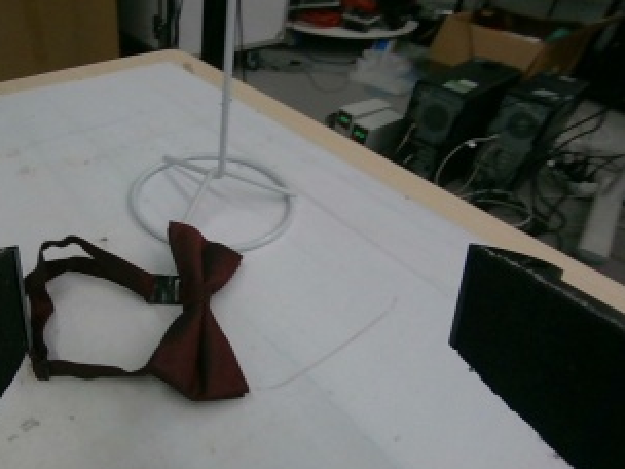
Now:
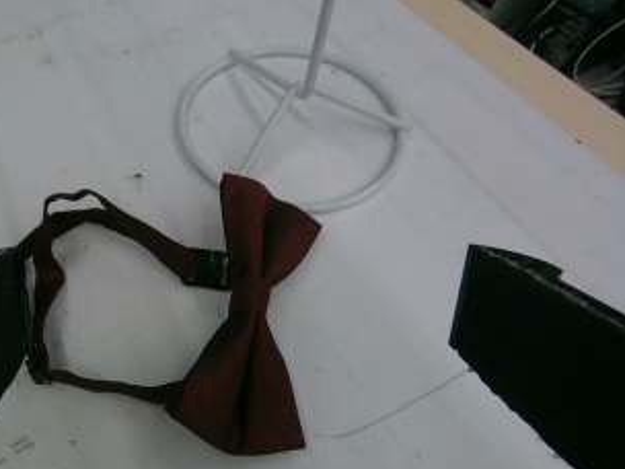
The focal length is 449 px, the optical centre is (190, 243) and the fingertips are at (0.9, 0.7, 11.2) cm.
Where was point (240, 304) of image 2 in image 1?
[190, 299]
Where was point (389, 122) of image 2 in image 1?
[281, 191]
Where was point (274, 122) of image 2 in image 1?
[199, 197]
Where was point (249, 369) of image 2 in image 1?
[202, 343]
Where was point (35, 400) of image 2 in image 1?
[37, 392]
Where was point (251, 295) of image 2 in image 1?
[197, 292]
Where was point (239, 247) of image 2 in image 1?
[186, 266]
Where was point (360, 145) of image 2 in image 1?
[263, 208]
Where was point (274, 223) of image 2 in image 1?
[208, 254]
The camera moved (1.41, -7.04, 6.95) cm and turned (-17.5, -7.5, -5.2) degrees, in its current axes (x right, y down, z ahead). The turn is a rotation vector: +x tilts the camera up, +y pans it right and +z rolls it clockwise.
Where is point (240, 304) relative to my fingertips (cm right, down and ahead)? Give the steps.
Match in image 1: (190, 299)
Lens distortion: small
With the camera's turn undone = (190, 299) rotated by (17.5, 7.5, 5.2) degrees = (251, 163)
Disparity in y = 163 - 304 = -141 px
Pixels from centre = 163 - 243 = -80 px
Depth = (focal length * move down - pixels from centre * move ahead) / disparity = (449 * (-7.04) - (-80) * 6.95) / (-141) = (-3160.96 - (-556)) / (-141) = -2604.96 / (-141) = 18.5 cm
Right of the camera = (x - centre x) * depth / focal length = (240 - 190) * 18.5 / 449 = 2.1 cm
Down from the camera = (y - centre y) * depth / focal length = (304 - 243) * 18.5 / 449 = 2.5 cm
From the fingertips = (right, down, depth) - fingertips = (2.1, 2.5, 18.5) - (0.9, 0.7, 11.2) = (1.2, 1.8, 7.3) cm
Between the fingers? no
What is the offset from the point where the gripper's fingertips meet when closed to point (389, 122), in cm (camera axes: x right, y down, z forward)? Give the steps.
Match in image 1: (281, 191)
Lens distortion: small
With the camera's turn undone = (281, 191) rotated by (17.5, 7.5, 5.2) degrees = (367, 50)
Disparity in y = 50 - 122 = -72 px
Pixels from centre = 50 - 243 = -193 px
Depth = (focal length * move down - pixels from centre * move ahead) / disparity = (449 * (-7.04) - (-193) * 6.95) / (-72) = (-3160.96 - (-1341.35)) / (-72) = -1819.61 / (-72) = 25.3 cm
Right of the camera = (x - centre x) * depth / focal length = (389 - 190) * 25.3 / 449 = 11.2 cm
Down from the camera = (y - centre y) * depth / focal length = (122 - 243) * 25.3 / 449 = -6.8 cm
From the fingertips = (right, down, depth) - fingertips = (11.2, -6.8, 25.3) - (0.9, 0.7, 11.2) = (10.3, -7.5, 14.1) cm
Between the fingers? no
